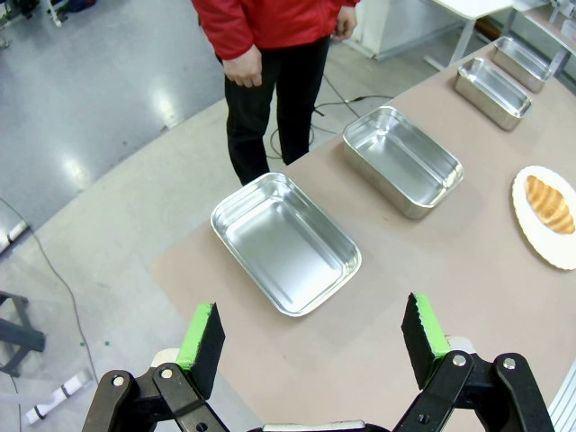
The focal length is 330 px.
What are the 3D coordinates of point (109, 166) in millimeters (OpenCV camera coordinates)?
(-1004, -303, 1633)

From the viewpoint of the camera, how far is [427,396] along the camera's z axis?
0.073m

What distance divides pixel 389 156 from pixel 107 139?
5.808 ft

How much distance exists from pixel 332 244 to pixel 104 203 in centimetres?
149.1

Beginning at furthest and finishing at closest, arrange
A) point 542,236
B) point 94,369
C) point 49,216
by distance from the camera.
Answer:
point 49,216
point 94,369
point 542,236

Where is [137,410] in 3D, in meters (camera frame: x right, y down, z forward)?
(-0.047, 0.060, 0.083)

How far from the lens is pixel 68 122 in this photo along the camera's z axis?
1.803 meters

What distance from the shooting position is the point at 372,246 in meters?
0.464

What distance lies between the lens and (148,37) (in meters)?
2.224

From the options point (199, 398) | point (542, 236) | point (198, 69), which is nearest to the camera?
point (199, 398)

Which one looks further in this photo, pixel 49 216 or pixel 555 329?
pixel 49 216

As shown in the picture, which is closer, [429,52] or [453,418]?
[453,418]

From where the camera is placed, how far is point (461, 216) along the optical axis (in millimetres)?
489

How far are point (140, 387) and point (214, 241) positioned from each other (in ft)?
1.251

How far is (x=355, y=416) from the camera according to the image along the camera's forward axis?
355 mm

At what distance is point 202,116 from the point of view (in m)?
1.788

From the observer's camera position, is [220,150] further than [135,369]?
Yes

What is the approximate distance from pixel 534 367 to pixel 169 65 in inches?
96.57

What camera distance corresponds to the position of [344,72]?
6.434 feet

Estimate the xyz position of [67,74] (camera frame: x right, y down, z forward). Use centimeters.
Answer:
(-181.3, -120.8, 206.5)

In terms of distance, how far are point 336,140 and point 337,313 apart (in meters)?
0.292

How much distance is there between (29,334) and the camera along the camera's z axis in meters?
1.079

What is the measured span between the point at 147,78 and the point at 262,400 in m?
2.217
